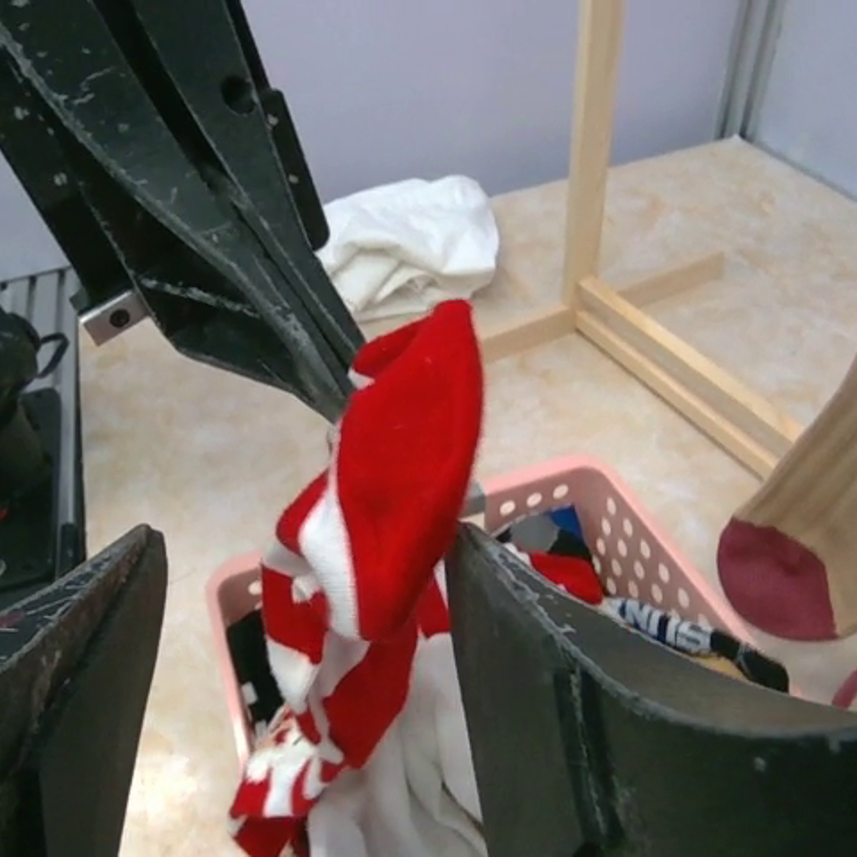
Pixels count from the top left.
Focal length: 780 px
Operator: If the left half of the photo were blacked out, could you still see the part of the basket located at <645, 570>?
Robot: yes
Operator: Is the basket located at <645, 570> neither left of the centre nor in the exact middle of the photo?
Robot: yes
